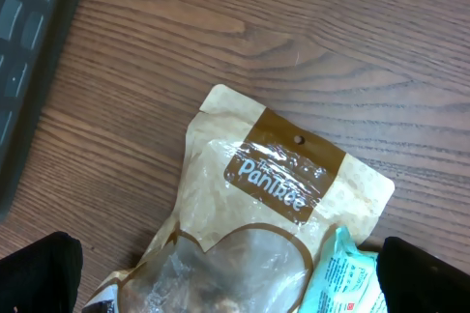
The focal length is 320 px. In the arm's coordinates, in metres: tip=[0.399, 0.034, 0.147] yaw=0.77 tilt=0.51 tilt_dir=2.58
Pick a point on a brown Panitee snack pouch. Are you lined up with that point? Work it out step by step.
Brown Panitee snack pouch: at (276, 187)
Going straight down, the gripper lands at: (248, 195)
Offset right in the image ≈ 0.020 m
Offset up in the image ≈ 0.006 m
Image right, in the arm's axes = (cos(yaw), sin(yaw)) = (cos(0.77), sin(0.77)) = (0.718, 0.696)
Image up, in the arm's axes = (-sin(yaw), cos(yaw)) = (-0.696, 0.718)
Move = offset right × image right + offset up × image up = 0.020 × (0.718, 0.696) + 0.006 × (-0.696, 0.718) = (0.010, 0.018) m
Target = tip + move = (0.399, 0.034) + (0.010, 0.018) = (0.409, 0.052) m
Distance to move = √(0.010² + 0.018²) = 0.021 m
Lined up (within 0.02 m)? 0.021 ≥ 0.02, so no
